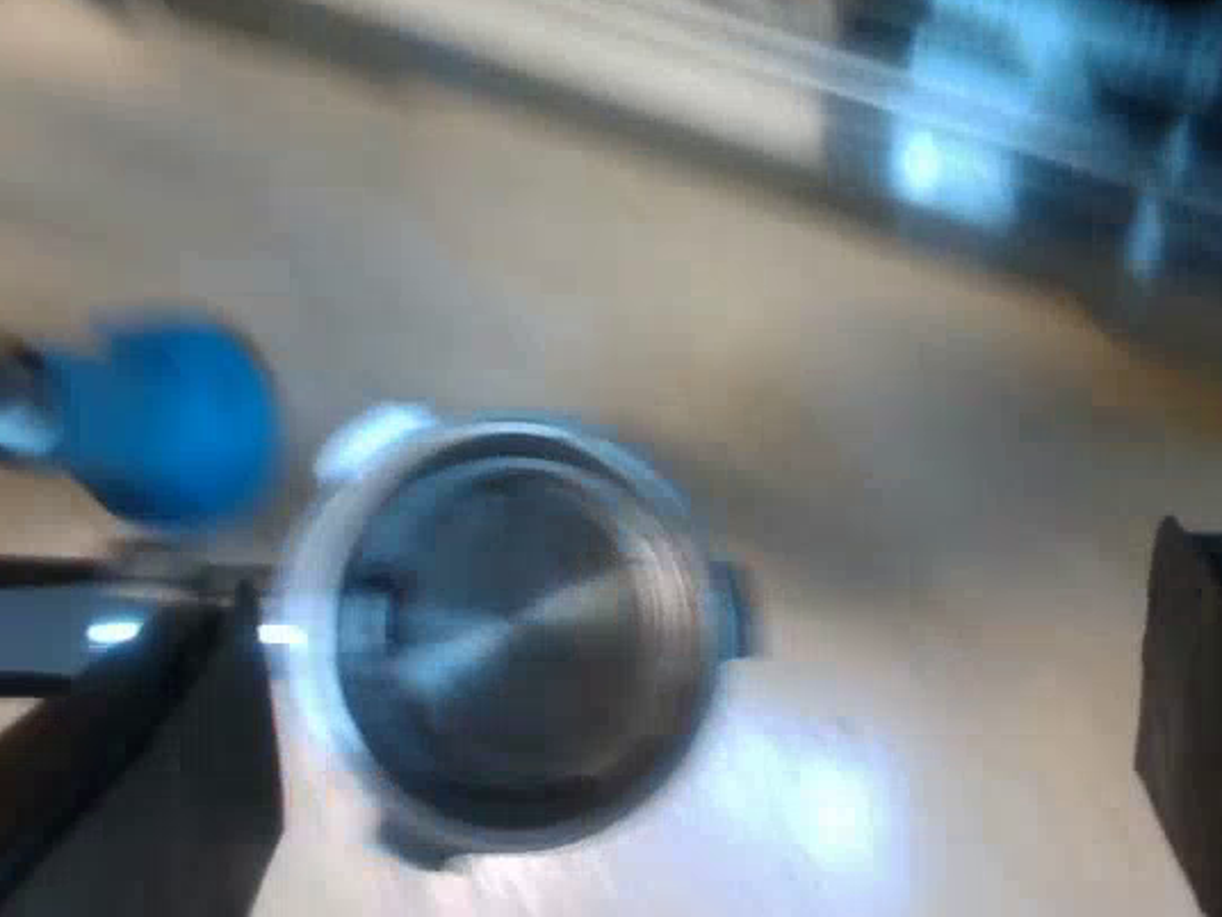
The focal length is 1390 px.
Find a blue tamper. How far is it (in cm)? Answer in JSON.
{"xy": [165, 420], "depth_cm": 30.6}
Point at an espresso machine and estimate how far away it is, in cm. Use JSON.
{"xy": [1065, 28], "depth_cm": 26.0}
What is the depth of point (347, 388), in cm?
33.8
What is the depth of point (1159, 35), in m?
0.26
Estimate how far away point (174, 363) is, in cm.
31.8
